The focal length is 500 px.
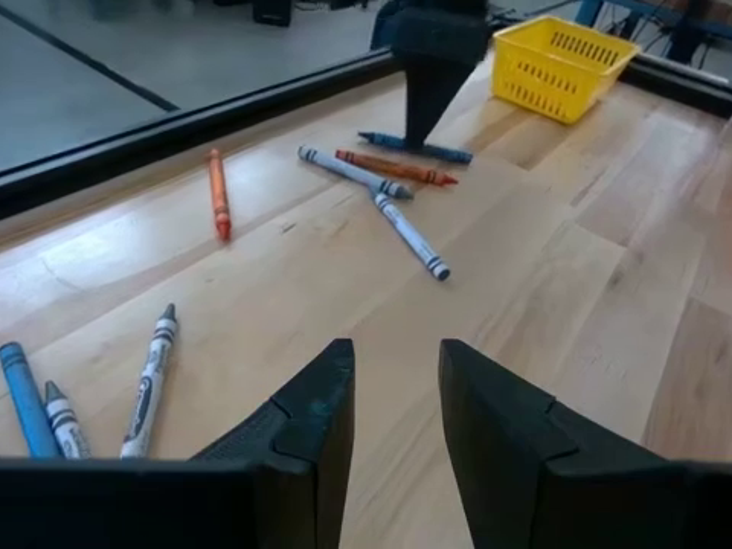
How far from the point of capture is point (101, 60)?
2468mm

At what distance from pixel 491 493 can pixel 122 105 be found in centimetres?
244.8

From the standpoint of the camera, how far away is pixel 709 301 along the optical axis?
0.308 meters

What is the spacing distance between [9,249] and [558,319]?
0.291 m

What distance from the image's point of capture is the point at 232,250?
0.893 ft

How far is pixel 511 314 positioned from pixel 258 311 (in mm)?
135

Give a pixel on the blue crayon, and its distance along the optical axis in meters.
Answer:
(418,148), 0.388 meters

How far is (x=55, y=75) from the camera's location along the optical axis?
2241 millimetres

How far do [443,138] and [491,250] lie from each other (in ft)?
0.491

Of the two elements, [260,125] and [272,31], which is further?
[272,31]

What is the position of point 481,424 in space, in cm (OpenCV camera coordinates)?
(1.8, 2.4, 7.8)

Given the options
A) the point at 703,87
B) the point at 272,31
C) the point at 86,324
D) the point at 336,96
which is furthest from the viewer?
the point at 272,31

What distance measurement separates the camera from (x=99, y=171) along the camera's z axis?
0.300m

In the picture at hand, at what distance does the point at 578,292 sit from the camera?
0.294 m

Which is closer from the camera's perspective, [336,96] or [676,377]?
[676,377]

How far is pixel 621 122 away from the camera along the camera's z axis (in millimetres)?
514

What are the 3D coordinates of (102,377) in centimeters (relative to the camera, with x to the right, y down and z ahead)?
(-10.9, 4.3, 20.1)

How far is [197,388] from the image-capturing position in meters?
0.205
